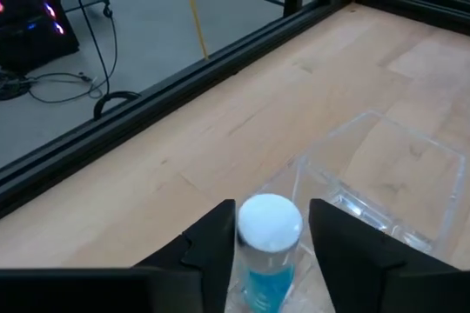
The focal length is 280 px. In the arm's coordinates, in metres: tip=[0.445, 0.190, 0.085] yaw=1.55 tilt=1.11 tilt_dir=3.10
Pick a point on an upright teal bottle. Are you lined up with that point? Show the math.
Upright teal bottle: at (268, 221)
Spot straight below the gripper: (271, 208)
Error right in the picture ≈ -0.003 m
Error up in the picture ≈ -0.013 m
Picture right, in the arm's axes = (cos(yaw), sin(yaw)) = (cos(1.55), sin(1.55)) = (0.021, 1.000)
Picture up, in the arm's axes = (-sin(yaw), cos(yaw)) = (-1.000, 0.021)
Move = error right * picture right + error up * picture up = -0.003 * (0.021, 1.000) + (-0.013) * (-1.000, 0.021) = (0.013, -0.003) m
Target = tip + move = (0.445, 0.190) + (0.013, -0.003) = (0.458, 0.187) m
Length of the move = sqrt(0.013^2 + (-0.003)^2) = 0.013 m
Lined up (within 0.02 m)? 0.013 < 0.02, so yes
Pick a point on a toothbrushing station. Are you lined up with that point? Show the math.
Toothbrushing station: at (390, 188)
Spot straight below the gripper: (271, 208)
Error right in the picture ≈ 0.106 m
Error up in the picture ≈ 0.072 m
Picture right, in the arm's axes = (cos(yaw), sin(yaw)) = (cos(1.55), sin(1.55)) = (0.021, 1.000)
Picture up, in the arm's axes = (-sin(yaw), cos(yaw)) = (-1.000, 0.021)
Move = error right * picture right + error up * picture up = 0.106 * (0.021, 1.000) + 0.072 * (-1.000, 0.021) = (-0.070, 0.108) m
Target = tip + move = (0.445, 0.190) + (-0.070, 0.108) = (0.375, 0.298) m
Length of the move = sqrt((-0.070)^2 + 0.108^2) = 0.129 m
Lined up (within 0.02 m)? 0.129 >= 0.02, so no
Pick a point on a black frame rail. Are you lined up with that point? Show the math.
Black frame rail: at (137, 128)
Spot straight below the gripper: (271, 208)
Error right in the picture ≈ -0.105 m
Error up in the picture ≈ 0.136 m
Picture right, in the arm's axes = (cos(yaw), sin(yaw)) = (cos(1.55), sin(1.55)) = (0.021, 1.000)
Picture up, in the arm's axes = (-sin(yaw), cos(yaw)) = (-1.000, 0.021)
Move = error right * picture right + error up * picture up = -0.105 * (0.021, 1.000) + 0.136 * (-1.000, 0.021) = (-0.138, -0.102) m
Target = tip + move = (0.445, 0.190) + (-0.138, -0.102) = (0.307, 0.088) m
Length of the move = sqrt((-0.138)^2 + (-0.102)^2) = 0.172 m
Lined up (within 0.02 m)? 0.172 >= 0.02, so no
